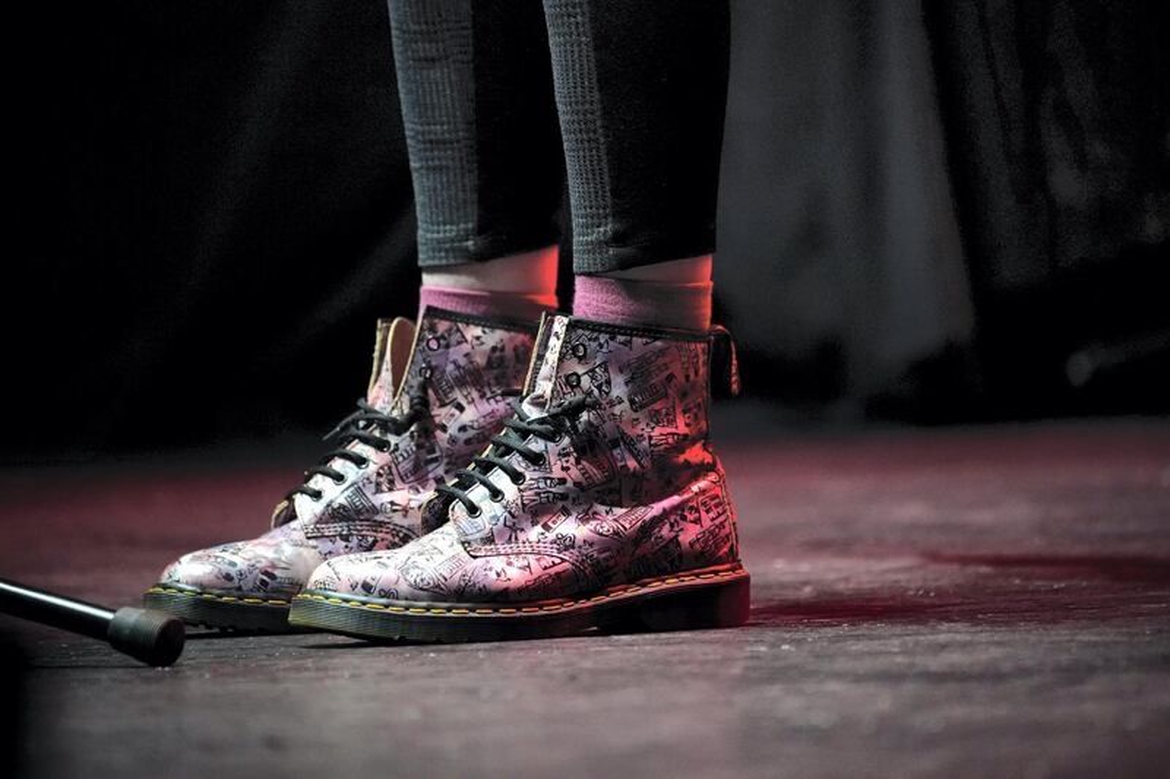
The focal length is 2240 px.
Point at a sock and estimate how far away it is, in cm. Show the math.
Pixel: (650, 295)
Edges: (574, 298), (710, 293)
Size in pixels = sqrt((710 - 574)**2 + (298 - 293)**2) = 136 px
True size ~ 8.5 cm
Depth = focal length * true size / size in pixels = 2240 * 8.5 / 136 = 140.0 cm
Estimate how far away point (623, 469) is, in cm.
138.2
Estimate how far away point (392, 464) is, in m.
1.479
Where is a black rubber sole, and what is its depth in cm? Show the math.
Pixel: (538, 618)
Edges: (293, 623), (749, 601)
Size in pixels = sqrt((749 - 293)**2 + (623 - 601)**2) = 457 px
True size ~ 27.3 cm
Depth = focal length * true size / size in pixels = 2240 * 27.3 / 457 = 133.8 cm
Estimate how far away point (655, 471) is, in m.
1.392
